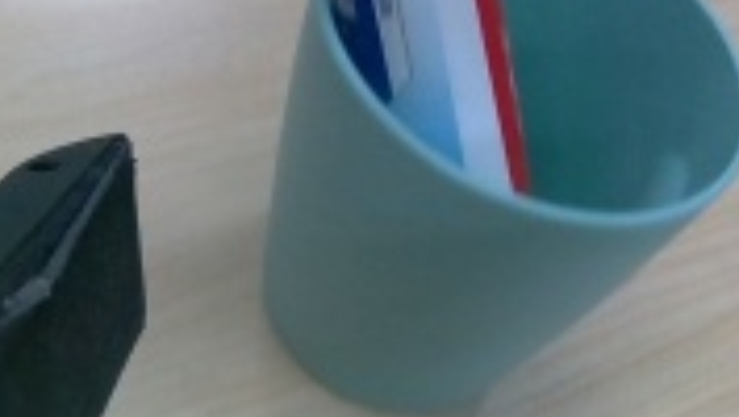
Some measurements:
is the cup @ (478, 235) closer than 20 centimetres to the camera
yes
What distance is point (127, 381) from the camera at?
21.3 centimetres
Can you see whether point (118, 206) or point (494, 331) is farther from the camera?
point (494, 331)
